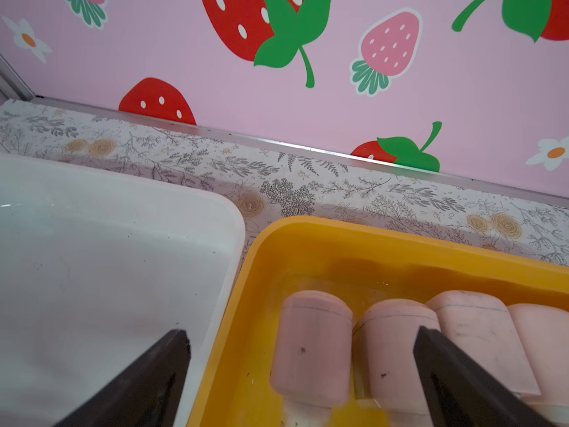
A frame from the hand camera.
Please tell me the depth of the spot at 230,357 as seen from the camera. (Unit: centimetres) Number only.
18.9
Please determine how far apart the spot at 230,357 and the spot at 458,284 are. (Unit: centimetres) Number only.
23.4
How far is the spot at 292,134 located from the spot at 231,135 (centimetres)? Number only.
10.8
Find the distance between the spot at 122,242 and the camera. (Unit: centimetres) Number only.
30.0
Okay, the spot at 298,375 versus the spot at 458,284: which one's closer to the camera?
spot at 298,375
Camera distance of the spot at 296,276 (centimetres)? Number only.
27.2
Find the distance between the spot at 298,375 and the spot at 296,276. (Unit: centimetres) Number only.
11.8
